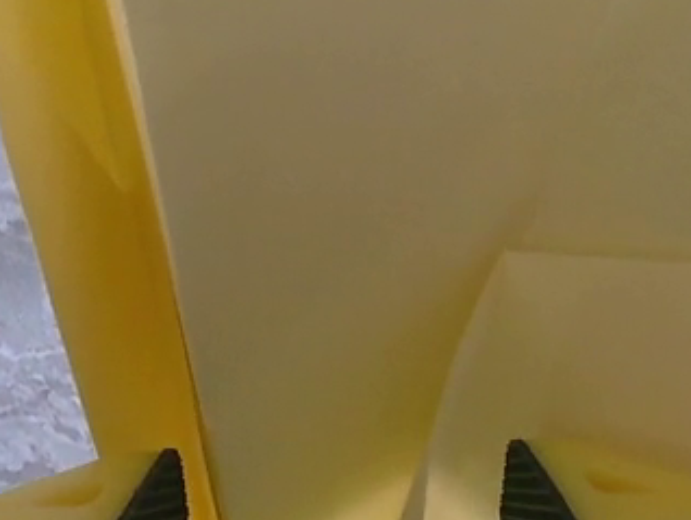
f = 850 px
<question>Is the spot at pixel (18, 347) at less than 9 inches from the camera?
a. Yes
b. No</question>
<answer>a</answer>
<question>For this image, determine the depth of the spot at pixel (59, 414).
a. 5.1 inches
b. 3.4 inches
c. 11.7 inches
d. 7.7 inches</question>
<answer>a</answer>
<question>From the camera, how far is the spot at pixel (444, 22)?
a. 0.9 inches
b. 3.3 inches
c. 1.8 inches
d. 6.2 inches</question>
<answer>b</answer>
<question>How far into the scene is the spot at pixel (283, 327), counting from the camera?
a. 0.6 inches
b. 3.9 inches
c. 2.0 inches
d. 1.1 inches</question>
<answer>b</answer>
<question>How much is the distance from the spot at pixel (281, 140) to the spot at pixel (59, 414)?
a. 2.5 inches
b. 1.1 inches
c. 3.8 inches
d. 1.7 inches</question>
<answer>a</answer>
